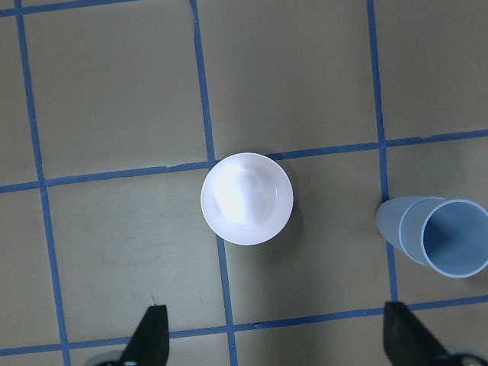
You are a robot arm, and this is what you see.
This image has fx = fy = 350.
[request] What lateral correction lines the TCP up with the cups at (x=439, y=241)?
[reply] Close to 22.5 centimeters to the right.
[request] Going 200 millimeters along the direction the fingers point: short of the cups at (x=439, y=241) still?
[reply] Yes.
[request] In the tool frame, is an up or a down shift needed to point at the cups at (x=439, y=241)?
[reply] The gripper should go down.
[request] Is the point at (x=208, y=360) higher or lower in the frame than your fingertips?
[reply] In the frame, the point at (x=208, y=360) appears lower than the fingertips.
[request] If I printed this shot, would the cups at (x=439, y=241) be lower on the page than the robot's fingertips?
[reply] No.
